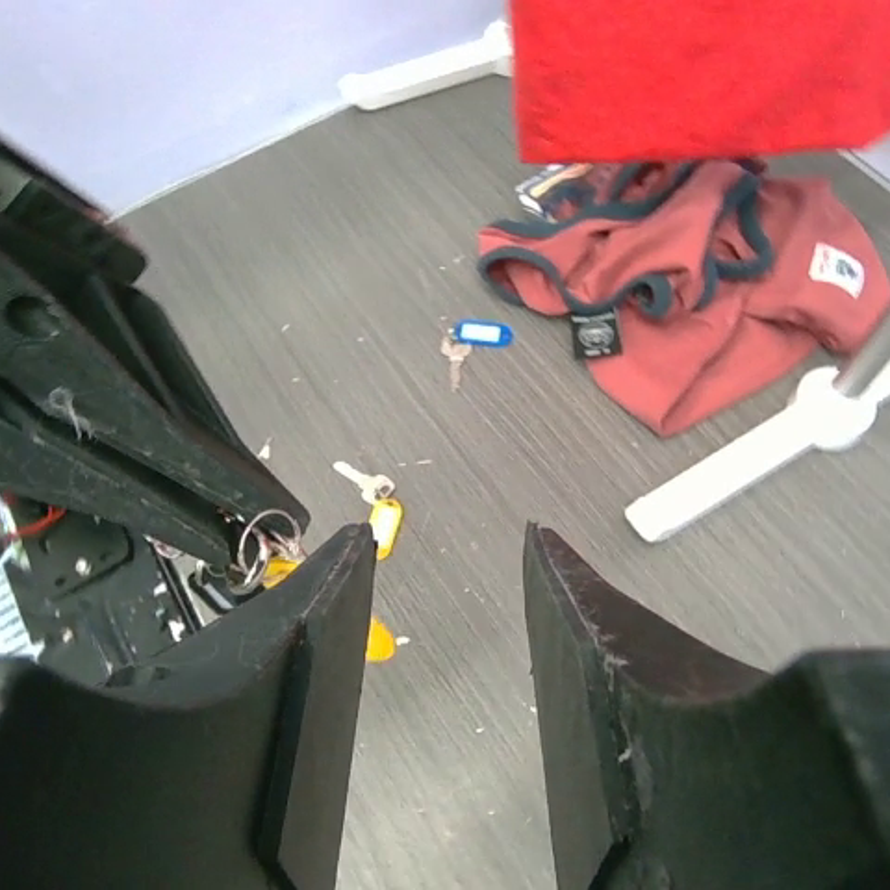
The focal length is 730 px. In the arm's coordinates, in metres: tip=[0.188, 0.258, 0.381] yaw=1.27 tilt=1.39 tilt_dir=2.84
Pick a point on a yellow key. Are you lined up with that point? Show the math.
Yellow key: at (386, 514)
Where the gripper would land if lowered straight down: (478, 763)
Offset right in the picture ≈ -0.065 m
Offset up in the picture ≈ 0.172 m
Picture right, in the arm's axes = (cos(yaw), sin(yaw)) = (cos(1.27), sin(1.27)) = (0.296, 0.955)
Picture up, in the arm's axes = (-sin(yaw), cos(yaw)) = (-0.955, 0.296)
Move = offset right × picture right + offset up × picture up = -0.065 × (0.296, 0.955) + 0.172 × (-0.955, 0.296) = (-0.183, -0.011) m
New position = tip + move = (0.188, 0.258) + (-0.183, -0.011) = (0.005, 0.247) m
Distance to move = √((-0.183)² + (-0.011)²) = 0.183 m
Lined up (within 0.02 m)? 0.183 ≥ 0.02, so no
